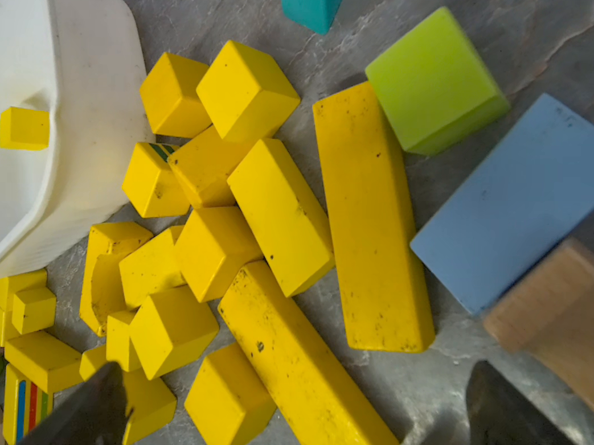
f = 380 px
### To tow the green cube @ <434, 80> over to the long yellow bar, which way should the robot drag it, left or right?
left

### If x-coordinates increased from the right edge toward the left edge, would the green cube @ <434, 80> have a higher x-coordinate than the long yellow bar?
no

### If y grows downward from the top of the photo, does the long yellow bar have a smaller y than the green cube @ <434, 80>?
no

